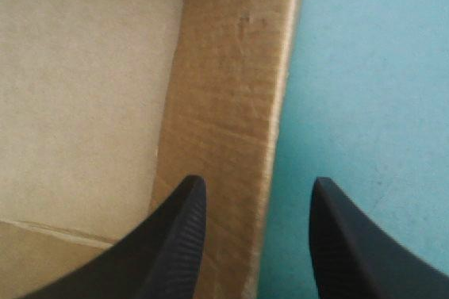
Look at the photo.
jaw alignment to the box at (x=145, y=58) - left 7 cm / up 1 cm
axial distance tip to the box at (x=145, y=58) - 13 cm
